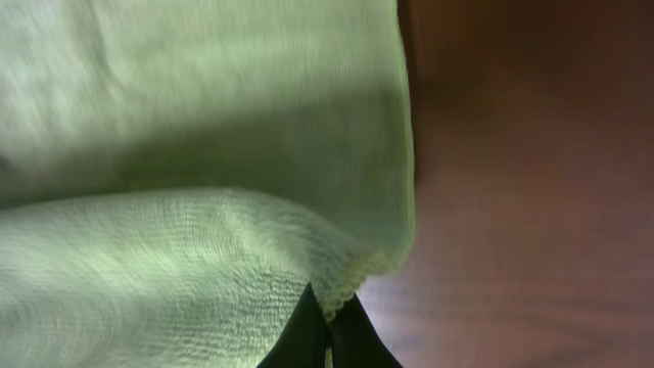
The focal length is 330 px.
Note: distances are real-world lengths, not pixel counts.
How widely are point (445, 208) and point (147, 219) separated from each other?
14.1 cm

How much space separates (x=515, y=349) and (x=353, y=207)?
0.109 m

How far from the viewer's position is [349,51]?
145mm

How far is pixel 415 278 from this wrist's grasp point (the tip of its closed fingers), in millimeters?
85

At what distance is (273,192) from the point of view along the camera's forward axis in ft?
0.523

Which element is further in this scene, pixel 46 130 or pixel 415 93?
pixel 46 130

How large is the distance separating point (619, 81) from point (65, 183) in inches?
10.86

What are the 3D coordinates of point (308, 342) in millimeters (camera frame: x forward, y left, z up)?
(60, 3, -29)

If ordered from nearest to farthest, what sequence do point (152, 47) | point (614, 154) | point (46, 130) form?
1. point (614, 154)
2. point (152, 47)
3. point (46, 130)

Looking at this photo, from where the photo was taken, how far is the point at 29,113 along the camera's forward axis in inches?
7.28

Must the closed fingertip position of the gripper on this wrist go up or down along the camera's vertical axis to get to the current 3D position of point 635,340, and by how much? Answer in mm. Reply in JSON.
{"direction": "down", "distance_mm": 38}

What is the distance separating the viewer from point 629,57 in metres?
0.130

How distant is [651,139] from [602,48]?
43 mm

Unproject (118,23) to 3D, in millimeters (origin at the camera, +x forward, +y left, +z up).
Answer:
(164, 103, 80)

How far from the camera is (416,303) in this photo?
16.8 cm

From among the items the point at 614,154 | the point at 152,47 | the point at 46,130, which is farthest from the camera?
the point at 46,130

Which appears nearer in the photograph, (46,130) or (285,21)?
(285,21)

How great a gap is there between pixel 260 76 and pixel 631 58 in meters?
0.153

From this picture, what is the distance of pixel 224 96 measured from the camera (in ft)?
0.525

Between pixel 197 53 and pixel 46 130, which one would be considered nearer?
pixel 197 53

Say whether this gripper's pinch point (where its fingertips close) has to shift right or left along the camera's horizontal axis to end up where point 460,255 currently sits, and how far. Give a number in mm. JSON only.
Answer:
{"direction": "right", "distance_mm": 66}

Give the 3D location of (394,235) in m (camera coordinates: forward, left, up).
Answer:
(0.154, -0.033, -0.025)

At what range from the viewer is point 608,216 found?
0.470ft

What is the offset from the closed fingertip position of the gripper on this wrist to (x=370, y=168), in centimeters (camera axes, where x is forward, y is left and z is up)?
(5.6, -2.1, 4.1)

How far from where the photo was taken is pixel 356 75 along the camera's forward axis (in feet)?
0.482

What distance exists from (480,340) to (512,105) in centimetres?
11.5

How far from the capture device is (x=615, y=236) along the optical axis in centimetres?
14.4
